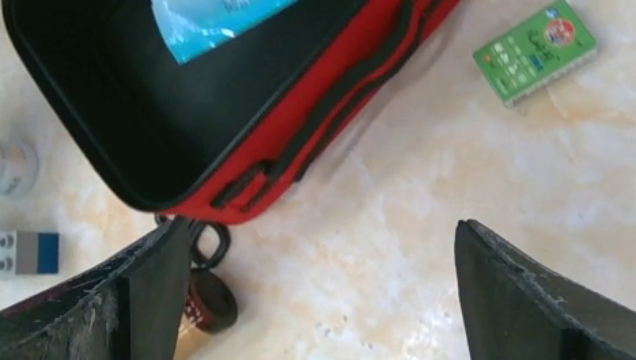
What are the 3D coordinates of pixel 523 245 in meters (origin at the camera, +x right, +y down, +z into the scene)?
(0.113, 0.036, 0.321)

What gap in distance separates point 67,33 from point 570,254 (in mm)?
373

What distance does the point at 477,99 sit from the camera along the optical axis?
0.341m

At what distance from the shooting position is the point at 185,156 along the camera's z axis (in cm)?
41.4

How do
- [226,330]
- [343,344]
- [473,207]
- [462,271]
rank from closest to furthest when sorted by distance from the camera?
[462,271]
[473,207]
[343,344]
[226,330]

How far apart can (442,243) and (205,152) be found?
0.572 ft

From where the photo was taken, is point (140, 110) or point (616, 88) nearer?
point (616, 88)

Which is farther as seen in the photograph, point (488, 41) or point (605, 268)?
point (488, 41)

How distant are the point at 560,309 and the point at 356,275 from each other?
0.272 meters

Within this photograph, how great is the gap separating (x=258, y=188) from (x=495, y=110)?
0.475 ft

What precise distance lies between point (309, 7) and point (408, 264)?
0.590ft

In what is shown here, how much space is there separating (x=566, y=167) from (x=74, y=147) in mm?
363

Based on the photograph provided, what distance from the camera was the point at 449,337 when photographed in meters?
0.331

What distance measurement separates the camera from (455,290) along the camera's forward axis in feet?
1.093

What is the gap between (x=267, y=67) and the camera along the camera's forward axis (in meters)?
0.396

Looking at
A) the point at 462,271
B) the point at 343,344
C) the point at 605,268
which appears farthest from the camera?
the point at 343,344

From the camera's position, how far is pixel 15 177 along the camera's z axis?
466mm

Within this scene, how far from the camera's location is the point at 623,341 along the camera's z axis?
7.5 cm

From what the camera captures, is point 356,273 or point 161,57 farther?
point 161,57

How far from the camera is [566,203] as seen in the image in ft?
1.030

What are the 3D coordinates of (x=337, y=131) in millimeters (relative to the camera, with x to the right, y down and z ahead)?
(13, -31, 369)

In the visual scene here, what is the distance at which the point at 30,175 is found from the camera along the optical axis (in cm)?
47.7

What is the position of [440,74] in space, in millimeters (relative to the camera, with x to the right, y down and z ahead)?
(75, -64, 352)
